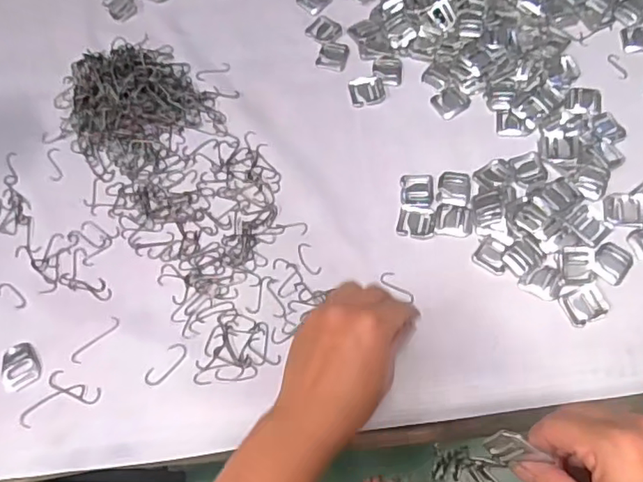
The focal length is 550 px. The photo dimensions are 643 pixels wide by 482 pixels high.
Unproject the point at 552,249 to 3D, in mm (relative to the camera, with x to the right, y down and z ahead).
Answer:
(204, 7, 468)

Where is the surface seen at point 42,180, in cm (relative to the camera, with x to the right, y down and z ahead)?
(-26.9, -5.8, 56.4)

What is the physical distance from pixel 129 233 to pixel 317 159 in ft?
0.62

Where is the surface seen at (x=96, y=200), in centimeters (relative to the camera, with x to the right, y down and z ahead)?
(-21.3, -3.7, 54.9)

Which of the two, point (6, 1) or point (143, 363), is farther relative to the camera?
point (6, 1)

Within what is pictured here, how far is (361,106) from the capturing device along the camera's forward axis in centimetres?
56.1

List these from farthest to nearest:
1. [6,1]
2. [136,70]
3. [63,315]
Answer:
[6,1], [136,70], [63,315]

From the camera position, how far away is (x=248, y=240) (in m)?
0.51

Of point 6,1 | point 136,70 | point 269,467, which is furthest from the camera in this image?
point 6,1

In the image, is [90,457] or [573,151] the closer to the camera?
[90,457]

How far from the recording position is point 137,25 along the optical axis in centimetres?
63.5

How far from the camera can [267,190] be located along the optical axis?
533 millimetres

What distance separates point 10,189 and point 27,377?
0.19m

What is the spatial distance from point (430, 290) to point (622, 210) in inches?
7.55

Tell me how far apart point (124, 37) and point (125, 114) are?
0.11 meters

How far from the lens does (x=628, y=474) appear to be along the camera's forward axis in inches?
9.53

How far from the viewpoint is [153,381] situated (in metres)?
0.46

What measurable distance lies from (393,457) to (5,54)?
38.00 inches

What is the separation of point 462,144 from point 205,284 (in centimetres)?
27.8

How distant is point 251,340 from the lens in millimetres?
474

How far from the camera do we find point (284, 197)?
0.53 meters

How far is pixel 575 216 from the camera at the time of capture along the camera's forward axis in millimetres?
477
